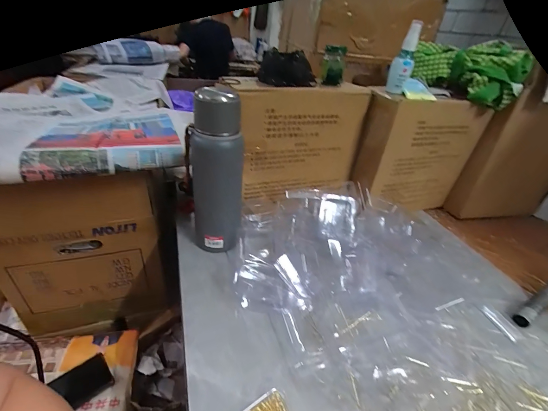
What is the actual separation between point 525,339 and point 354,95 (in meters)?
0.49

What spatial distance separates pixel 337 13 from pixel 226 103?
0.45 meters

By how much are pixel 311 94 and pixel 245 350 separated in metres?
0.44

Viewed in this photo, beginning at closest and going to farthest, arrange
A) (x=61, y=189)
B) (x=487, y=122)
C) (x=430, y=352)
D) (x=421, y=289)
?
(x=430, y=352), (x=421, y=289), (x=61, y=189), (x=487, y=122)

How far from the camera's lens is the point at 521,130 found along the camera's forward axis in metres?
0.60

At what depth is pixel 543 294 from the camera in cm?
46.9

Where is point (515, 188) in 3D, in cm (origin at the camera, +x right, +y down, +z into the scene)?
(60.2, -4.2, 69.5)

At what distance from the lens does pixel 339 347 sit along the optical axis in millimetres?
379

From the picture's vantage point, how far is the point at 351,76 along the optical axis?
729mm

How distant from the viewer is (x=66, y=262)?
60.5cm

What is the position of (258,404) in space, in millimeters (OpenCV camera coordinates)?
(-17, 216, 303)

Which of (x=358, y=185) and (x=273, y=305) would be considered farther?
(x=358, y=185)

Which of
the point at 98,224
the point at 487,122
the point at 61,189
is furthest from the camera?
the point at 487,122

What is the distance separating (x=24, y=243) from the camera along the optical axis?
551 millimetres

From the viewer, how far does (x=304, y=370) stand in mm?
355

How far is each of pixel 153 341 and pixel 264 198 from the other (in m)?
0.43

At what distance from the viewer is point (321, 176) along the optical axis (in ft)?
2.02

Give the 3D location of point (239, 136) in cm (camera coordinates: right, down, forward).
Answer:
(-5.1, -10.3, 41.4)

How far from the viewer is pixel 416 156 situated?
596 mm

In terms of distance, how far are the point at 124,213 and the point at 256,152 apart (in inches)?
11.87

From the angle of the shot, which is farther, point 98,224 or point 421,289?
point 98,224

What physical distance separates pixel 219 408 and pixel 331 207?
394 millimetres

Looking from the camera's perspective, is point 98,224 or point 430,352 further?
point 98,224
